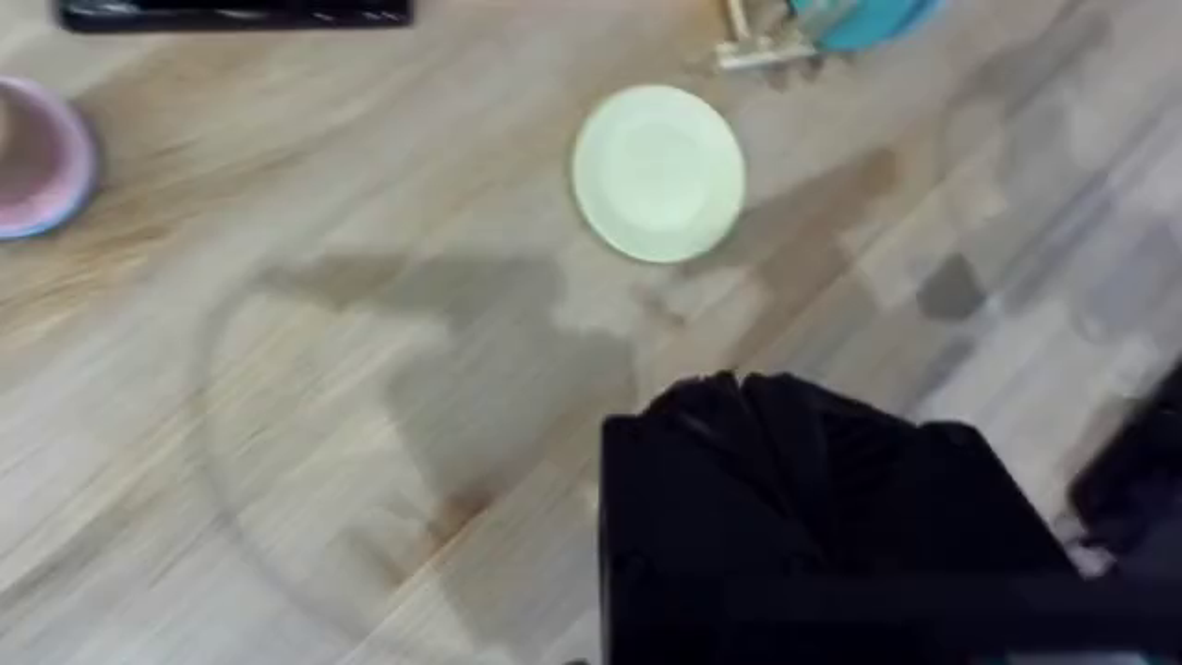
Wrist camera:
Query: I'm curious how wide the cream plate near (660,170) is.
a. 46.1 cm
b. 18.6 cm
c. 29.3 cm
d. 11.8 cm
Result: d.
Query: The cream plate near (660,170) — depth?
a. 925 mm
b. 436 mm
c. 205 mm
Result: b.
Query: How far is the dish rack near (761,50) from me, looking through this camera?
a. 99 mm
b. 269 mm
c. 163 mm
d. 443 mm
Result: d.
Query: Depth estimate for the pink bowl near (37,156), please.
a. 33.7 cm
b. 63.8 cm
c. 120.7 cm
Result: a.
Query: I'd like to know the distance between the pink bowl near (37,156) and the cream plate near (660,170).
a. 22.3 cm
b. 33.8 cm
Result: b.
